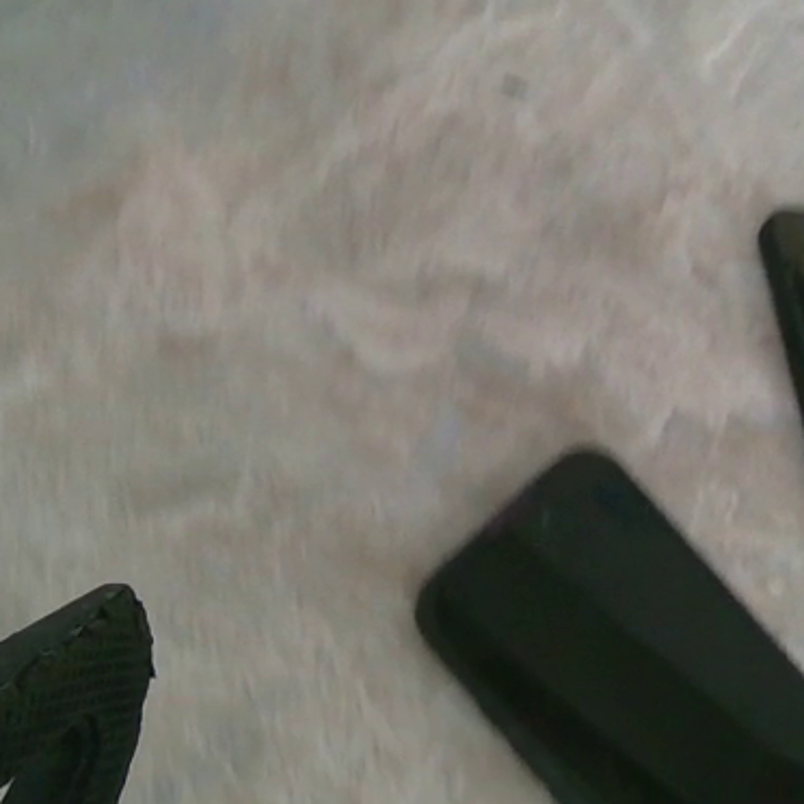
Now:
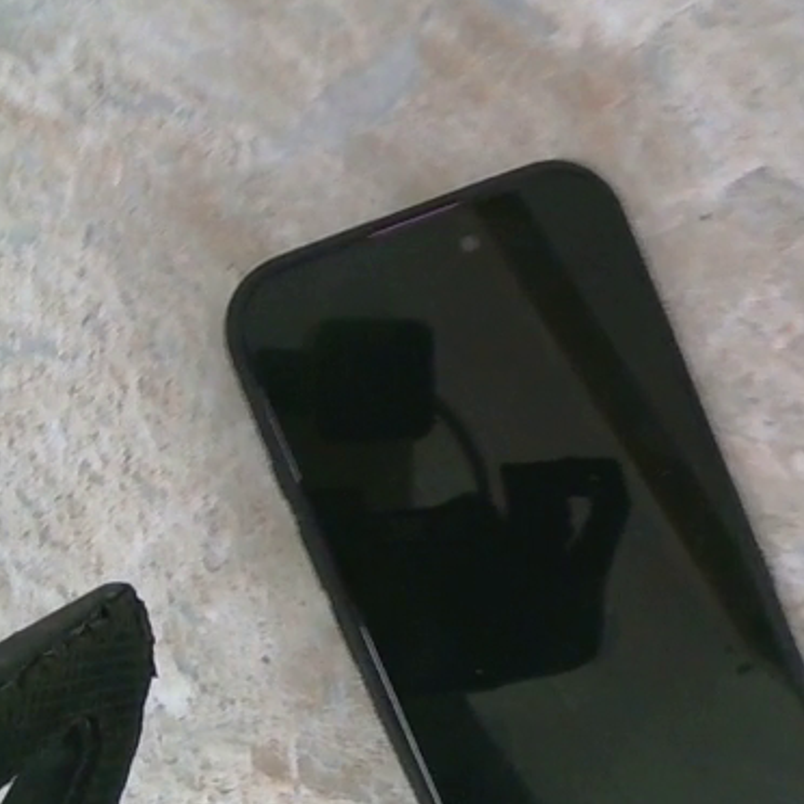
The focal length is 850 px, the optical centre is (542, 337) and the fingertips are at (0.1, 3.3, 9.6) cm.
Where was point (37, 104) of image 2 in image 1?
[239, 521]
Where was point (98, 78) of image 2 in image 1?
[271, 492]
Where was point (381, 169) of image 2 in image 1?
[463, 491]
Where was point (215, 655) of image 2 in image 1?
out of view
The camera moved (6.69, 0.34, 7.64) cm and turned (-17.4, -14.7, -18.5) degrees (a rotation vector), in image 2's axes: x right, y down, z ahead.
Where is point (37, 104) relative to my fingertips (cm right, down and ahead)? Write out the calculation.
In image 1: (239, 521)
Lens distortion: small
Corrected for the turn = (239, 521) rotated by (17.4, 14.7, 18.5) degrees = (469, 195)
Parallax in x = 469 − 37 = 432 px
Pixels from centre = 469 − 542 = -73 px
Depth = (focal length × move right − pixels from centre × move ahead) / parallax = (850 × 6.69 − (-73) × 7.64) / 432 = (5686.5 − (-557.72)) / 432 = 6244.22 / 432 = 14.5 cm
Right of the camera = (x − centre x) × depth / focal length = (37 − 542) × 14.5 / 850 = -8.6 cm
Down from the camera = (y − centre y) × depth / focal length = (104 − 337) × 14.5 / 850 = -4.0 cm
Offset = (right, down, depth) − fingertips = (-8.6, -4.0, 14.5) − (0.1, 3.3, 9.6) = (-8.7, -7.3, 4.9) cm
Is that point where the fingertips would close? no
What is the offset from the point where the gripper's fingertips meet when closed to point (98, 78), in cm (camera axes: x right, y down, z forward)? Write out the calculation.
In image 1: (271, 492)
Lens distortion: small
Corrected for the turn = (271, 492) rotated by (17.4, 14.7, 18.5) degrees = (503, 178)
Parallax in x = 503 − 98 = 405 px
Pixels from centre = 503 − 542 = -39 px
Depth = (focal length × move right − pixels from centre × move ahead) / parallax = (850 × 6.69 − (-39) × 7.64) / 405 = (5686.5 − (-297.96)) / 405 = 5984.46 / 405 = 14.8 cm
Right of the camera = (x − centre x) × depth / focal length = (98 − 542) × 14.8 / 850 = -7.7 cm
Down from the camera = (y − centre y) × depth / focal length = (78 − 337) × 14.8 / 850 = -4.5 cm
Offset = (right, down, depth) − fingertips = (-7.7, -4.5, 14.8) − (0.1, 3.3, 9.6) = (-7.8, -7.8, 5.2) cm
Is that point where the fingertips would close? no
